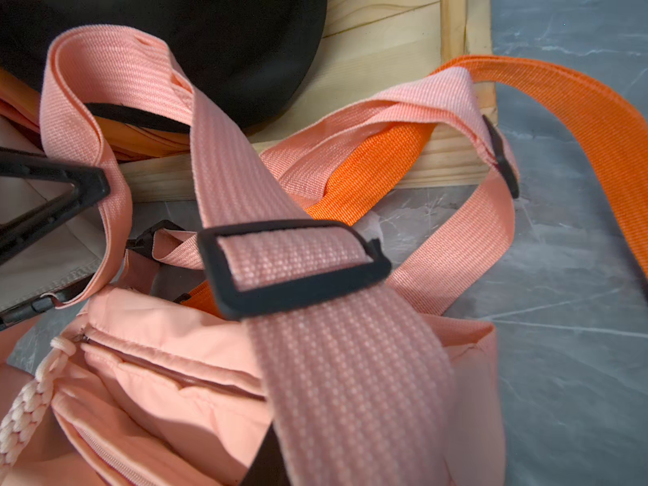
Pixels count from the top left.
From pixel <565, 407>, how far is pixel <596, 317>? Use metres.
Around 0.048 m.

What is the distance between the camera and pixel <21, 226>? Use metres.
It's 0.147 m away.

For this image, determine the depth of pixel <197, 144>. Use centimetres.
About 8.2 cm.

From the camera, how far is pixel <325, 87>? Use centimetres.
Approximately 30.9 cm.

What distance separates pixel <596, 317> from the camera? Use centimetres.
It's 14.5 cm away.

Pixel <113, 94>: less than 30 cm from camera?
yes

